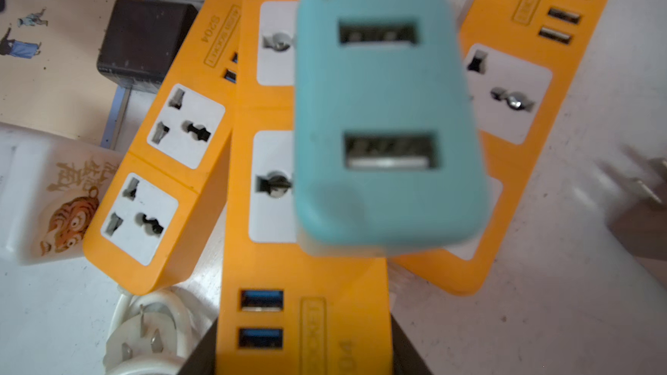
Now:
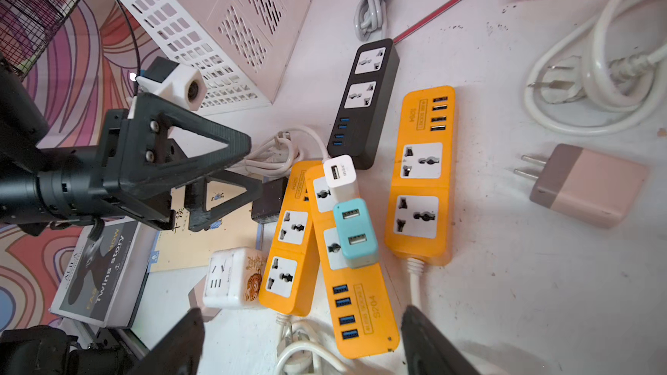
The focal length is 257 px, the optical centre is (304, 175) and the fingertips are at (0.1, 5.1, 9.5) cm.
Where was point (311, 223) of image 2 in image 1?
[229, 125]
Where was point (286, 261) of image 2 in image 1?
[156, 192]
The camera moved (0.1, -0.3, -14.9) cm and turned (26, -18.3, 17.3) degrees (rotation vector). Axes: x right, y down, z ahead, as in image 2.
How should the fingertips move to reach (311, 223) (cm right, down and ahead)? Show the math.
Same point in image 1: (229, 125)
Lens distortion: small, but non-square pixels can throw off triangulation
Estimated depth ≈ 27.9 cm
Right of the camera ≈ 0.7 cm
Down from the camera ≈ 4.8 cm
From the fingertips = (right, down, depth) - fingertips = (0.7, 4.8, 27.9) - (0.1, 5.1, 9.5) = (0.6, -0.3, 18.4) cm
If I closed now, would that point be between the fingertips? no
